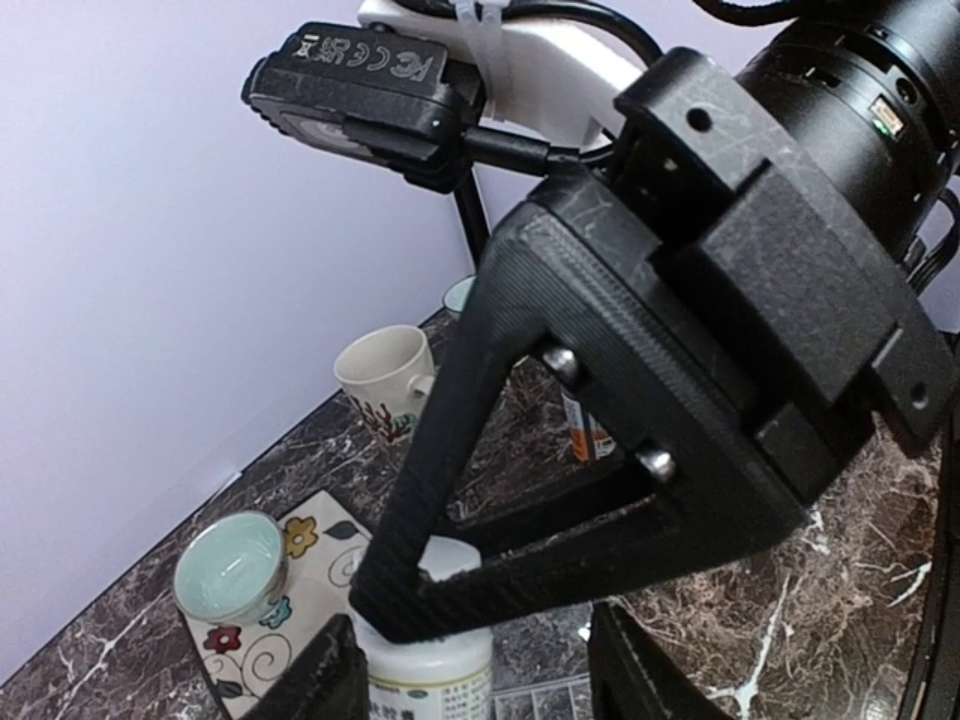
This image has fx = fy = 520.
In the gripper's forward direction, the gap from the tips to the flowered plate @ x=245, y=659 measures 17 cm.
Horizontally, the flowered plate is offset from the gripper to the left.
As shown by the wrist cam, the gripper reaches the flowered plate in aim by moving down.
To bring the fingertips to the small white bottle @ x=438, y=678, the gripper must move 1 cm left, 1 cm down and 0 cm back.
